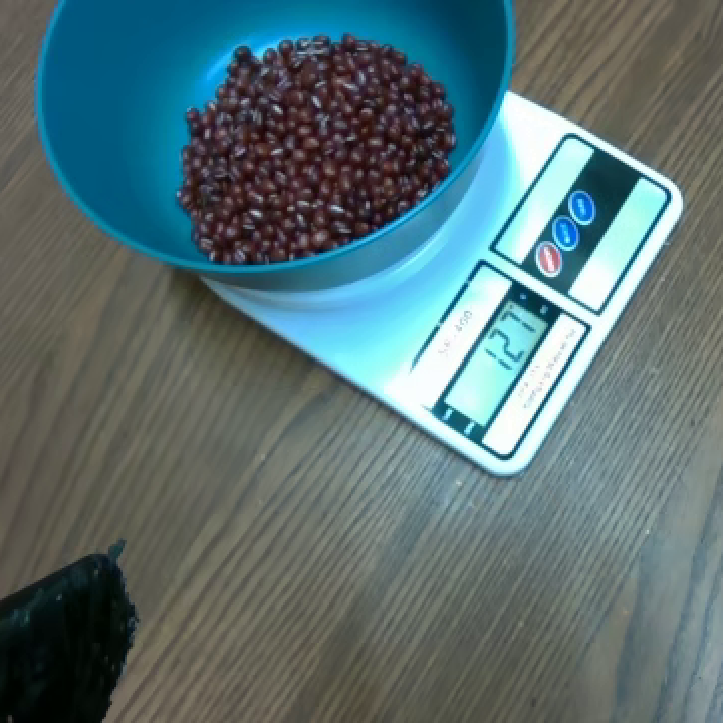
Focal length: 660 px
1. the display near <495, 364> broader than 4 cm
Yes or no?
No.
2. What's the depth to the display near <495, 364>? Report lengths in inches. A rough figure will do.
The display near <495, 364> sits about 11 in away.
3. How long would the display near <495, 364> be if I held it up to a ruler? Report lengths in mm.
Roughly 51 mm.
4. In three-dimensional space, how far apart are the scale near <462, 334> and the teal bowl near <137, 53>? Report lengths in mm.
It's about 175 mm.
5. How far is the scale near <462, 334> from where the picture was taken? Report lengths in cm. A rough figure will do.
The camera is 28 cm from the scale near <462, 334>.
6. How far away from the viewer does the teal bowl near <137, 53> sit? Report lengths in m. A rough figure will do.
Depth: 0.26 m.
